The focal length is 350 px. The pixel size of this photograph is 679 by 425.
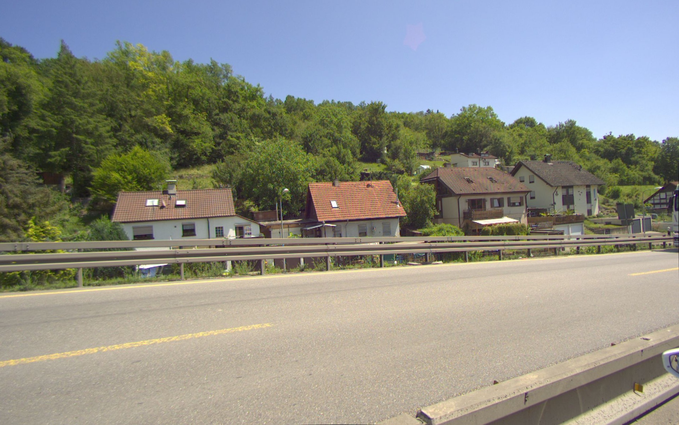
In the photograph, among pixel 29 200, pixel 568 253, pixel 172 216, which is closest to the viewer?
pixel 568 253

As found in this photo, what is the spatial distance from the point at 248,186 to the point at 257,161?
3.61 meters

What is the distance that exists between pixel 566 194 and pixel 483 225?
3150cm

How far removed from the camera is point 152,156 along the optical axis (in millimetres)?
44313

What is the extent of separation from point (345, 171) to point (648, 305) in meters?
52.2

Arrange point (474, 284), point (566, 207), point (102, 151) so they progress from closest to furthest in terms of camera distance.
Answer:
point (474, 284) → point (102, 151) → point (566, 207)

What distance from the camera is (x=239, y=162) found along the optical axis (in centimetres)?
5279

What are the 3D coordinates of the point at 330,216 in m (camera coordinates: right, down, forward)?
(-1.26, 0.21, 38.37)

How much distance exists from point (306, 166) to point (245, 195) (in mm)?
10403

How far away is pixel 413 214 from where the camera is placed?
1702 inches

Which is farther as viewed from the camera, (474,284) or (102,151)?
(102,151)

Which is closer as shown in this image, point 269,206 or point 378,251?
point 378,251

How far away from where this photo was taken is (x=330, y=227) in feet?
129

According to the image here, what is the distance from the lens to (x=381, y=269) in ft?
31.5

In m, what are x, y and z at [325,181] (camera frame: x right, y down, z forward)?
(-2.05, -3.94, 42.57)

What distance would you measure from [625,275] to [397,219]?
36.1 meters

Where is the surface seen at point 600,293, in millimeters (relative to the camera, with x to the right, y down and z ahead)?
(5146, 1504, 6928)

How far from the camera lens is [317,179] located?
48467 mm

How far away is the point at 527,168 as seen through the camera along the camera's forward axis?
63.1 meters

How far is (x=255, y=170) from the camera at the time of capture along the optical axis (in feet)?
157

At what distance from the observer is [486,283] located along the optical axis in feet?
25.9

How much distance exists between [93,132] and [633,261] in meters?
53.9

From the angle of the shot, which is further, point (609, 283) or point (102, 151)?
point (102, 151)
